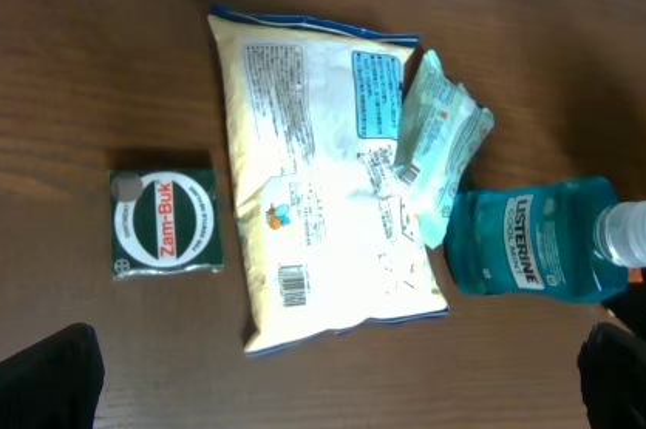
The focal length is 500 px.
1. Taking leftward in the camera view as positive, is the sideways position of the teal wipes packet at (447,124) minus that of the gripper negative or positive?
negative
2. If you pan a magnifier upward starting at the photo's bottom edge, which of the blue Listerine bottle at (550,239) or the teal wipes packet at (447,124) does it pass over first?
the blue Listerine bottle
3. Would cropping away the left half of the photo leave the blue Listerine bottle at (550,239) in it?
yes
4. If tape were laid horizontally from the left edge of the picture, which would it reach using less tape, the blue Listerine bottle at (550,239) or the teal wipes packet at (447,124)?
the teal wipes packet
